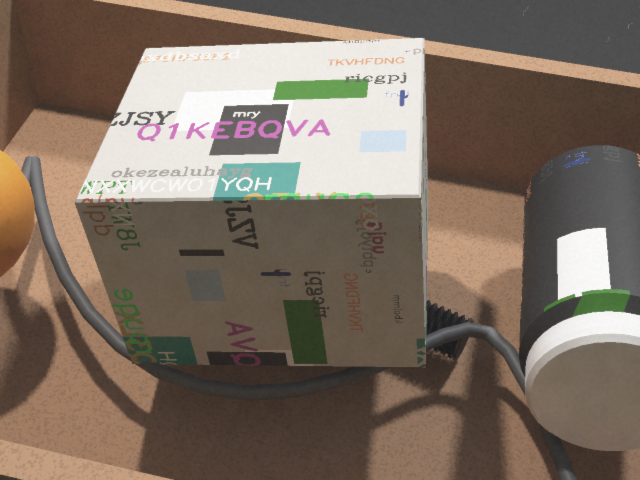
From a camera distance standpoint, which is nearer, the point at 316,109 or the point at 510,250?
the point at 316,109

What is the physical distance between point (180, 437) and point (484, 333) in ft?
0.424

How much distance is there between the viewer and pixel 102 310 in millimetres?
406

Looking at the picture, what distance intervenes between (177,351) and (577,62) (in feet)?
1.099

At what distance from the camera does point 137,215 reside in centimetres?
29.9

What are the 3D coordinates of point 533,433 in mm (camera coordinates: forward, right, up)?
(369, 87, -79)

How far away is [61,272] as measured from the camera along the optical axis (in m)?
0.377

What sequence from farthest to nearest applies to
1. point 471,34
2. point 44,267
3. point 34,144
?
point 471,34, point 34,144, point 44,267

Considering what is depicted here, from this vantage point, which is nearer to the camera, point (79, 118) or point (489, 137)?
point (489, 137)

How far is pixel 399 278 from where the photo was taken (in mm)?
307

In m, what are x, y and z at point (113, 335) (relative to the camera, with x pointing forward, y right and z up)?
(0.357, -0.081, -0.038)

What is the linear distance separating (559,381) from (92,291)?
21.3cm

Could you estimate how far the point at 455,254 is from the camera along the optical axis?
437 millimetres

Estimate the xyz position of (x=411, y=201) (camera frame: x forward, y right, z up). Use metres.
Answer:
(0.284, 0.029, 0.012)

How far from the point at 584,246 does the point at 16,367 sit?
23.7 centimetres

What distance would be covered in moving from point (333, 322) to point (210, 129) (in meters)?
0.081

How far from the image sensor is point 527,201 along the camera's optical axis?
15.75 inches

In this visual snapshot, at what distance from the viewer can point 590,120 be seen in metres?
0.432

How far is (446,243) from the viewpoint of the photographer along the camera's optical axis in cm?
44.2

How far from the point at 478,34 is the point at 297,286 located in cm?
31.6

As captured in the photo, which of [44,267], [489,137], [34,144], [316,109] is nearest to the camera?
[316,109]

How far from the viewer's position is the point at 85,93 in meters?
0.495
